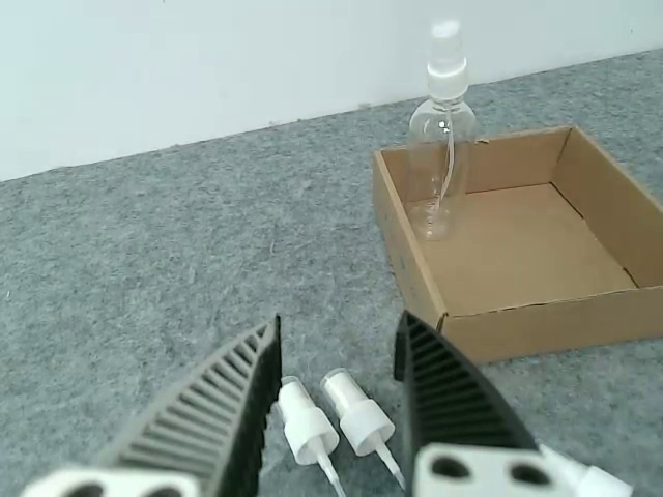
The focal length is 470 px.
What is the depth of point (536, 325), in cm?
26.6
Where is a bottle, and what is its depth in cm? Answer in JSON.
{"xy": [442, 123], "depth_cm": 31.7}
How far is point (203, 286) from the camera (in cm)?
36.3
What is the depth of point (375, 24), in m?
0.49
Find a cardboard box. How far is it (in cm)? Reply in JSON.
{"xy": [549, 266], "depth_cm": 34.4}
